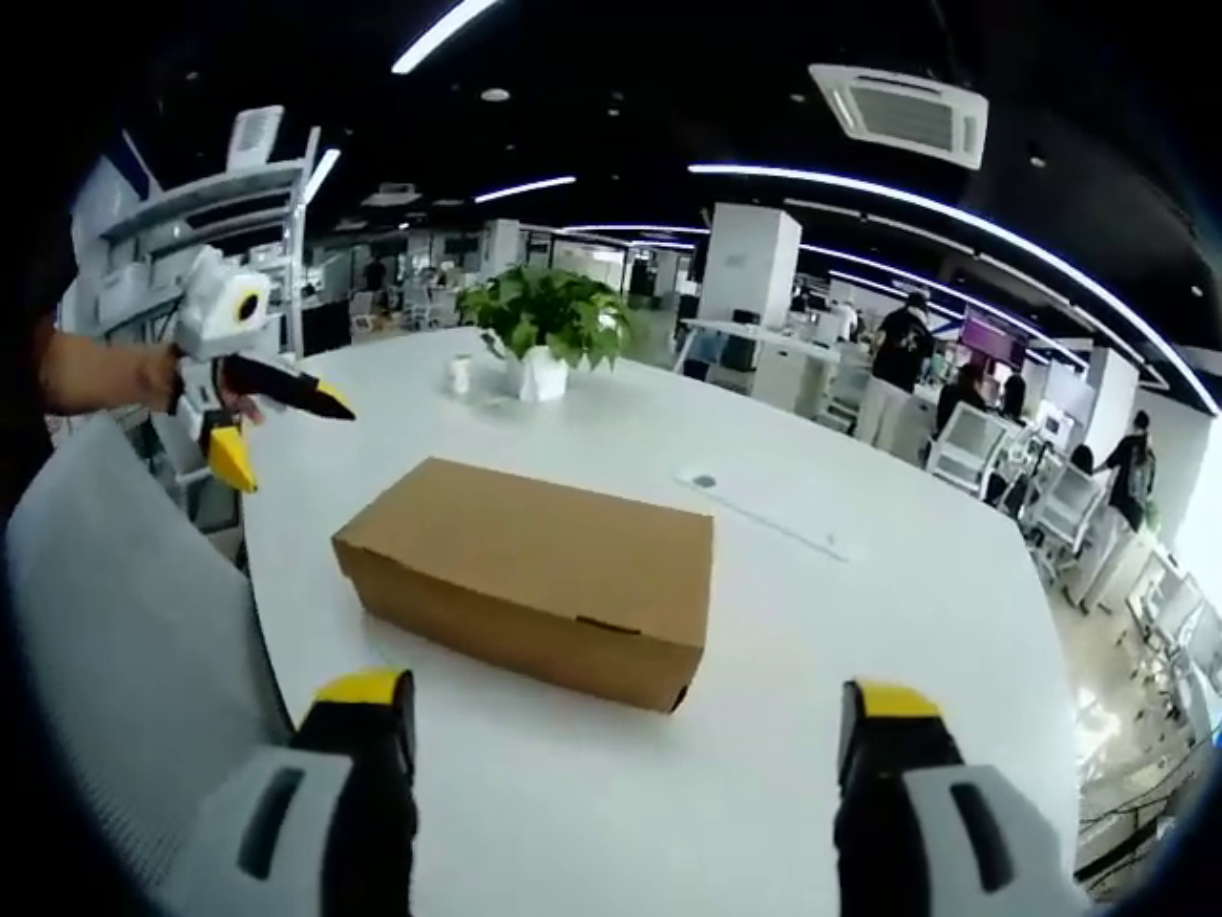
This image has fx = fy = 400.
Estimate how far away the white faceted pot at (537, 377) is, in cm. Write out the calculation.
Real size ≈ 13.1 cm
Opposite edges: (508, 373), (568, 373)
Size in pixels = 568 - 508 = 60 px
Depth = focal length * real size / size in pixels = 400 * 13.1 / 60 = 87.3 cm
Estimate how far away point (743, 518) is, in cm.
53.2
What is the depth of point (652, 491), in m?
0.565
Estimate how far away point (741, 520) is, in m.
0.528
